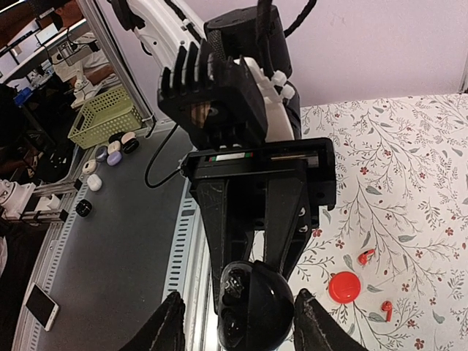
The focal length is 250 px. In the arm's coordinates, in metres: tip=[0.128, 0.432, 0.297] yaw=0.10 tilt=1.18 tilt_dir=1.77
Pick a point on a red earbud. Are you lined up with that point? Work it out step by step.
Red earbud: pixel (387, 307)
Spot straight below the gripper: (242, 305)
Gap right in the picture ≈ 0.152 m
Gap up in the picture ≈ 0.017 m
Picture right, in the arm's axes = (cos(yaw), sin(yaw)) = (cos(0.10), sin(0.10)) = (0.995, 0.100)
Picture up, in the arm's axes = (-sin(yaw), cos(yaw)) = (-0.100, 0.995)
Move = gap right × picture right + gap up × picture up = 0.152 × (0.995, 0.100) + 0.017 × (-0.100, 0.995) = (0.150, 0.032) m
Target = tip + move = (0.128, 0.432) + (0.150, 0.032) = (0.278, 0.464) m
Distance to move = √(0.150² + 0.032²) = 0.153 m
Lined up (within 0.02 m)? 0.153 ≥ 0.02, so no
